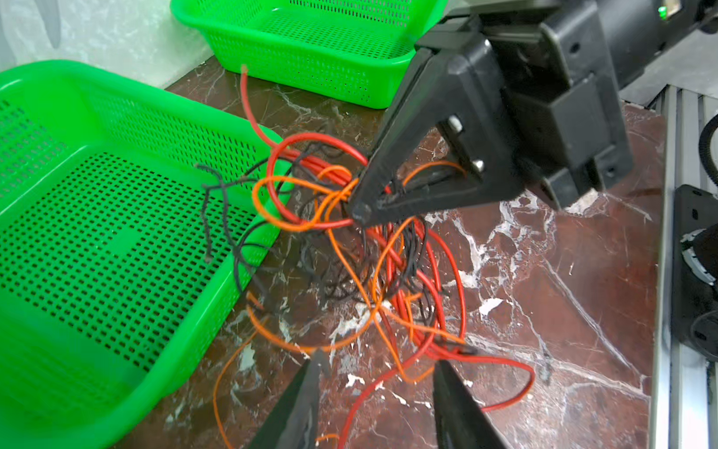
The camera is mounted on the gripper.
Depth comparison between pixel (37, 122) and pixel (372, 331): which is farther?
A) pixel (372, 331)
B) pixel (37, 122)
B
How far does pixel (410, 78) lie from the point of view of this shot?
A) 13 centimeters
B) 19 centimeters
A
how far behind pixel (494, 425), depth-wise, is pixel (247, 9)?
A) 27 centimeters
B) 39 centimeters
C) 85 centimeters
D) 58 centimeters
A
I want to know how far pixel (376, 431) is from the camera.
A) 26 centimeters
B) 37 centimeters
A
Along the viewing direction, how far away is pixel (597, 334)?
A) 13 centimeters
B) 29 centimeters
B
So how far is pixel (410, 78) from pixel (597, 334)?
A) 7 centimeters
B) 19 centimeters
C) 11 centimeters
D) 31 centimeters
D
